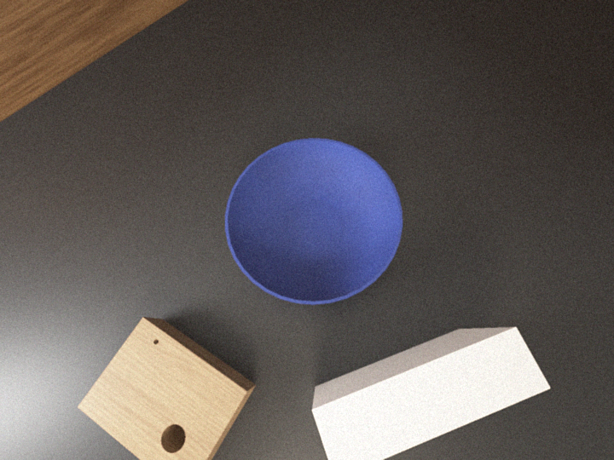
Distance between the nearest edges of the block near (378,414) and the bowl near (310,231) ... 71 mm
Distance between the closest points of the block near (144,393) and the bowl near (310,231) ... 89 mm
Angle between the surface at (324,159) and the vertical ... 38 deg
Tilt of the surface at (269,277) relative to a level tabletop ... 52 deg
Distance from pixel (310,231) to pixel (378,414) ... 213 mm
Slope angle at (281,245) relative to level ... 7 deg
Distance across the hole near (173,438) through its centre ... 24 mm
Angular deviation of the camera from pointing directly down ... 19 deg
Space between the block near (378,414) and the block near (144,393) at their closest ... 65 mm
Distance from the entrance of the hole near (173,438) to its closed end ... 32 mm
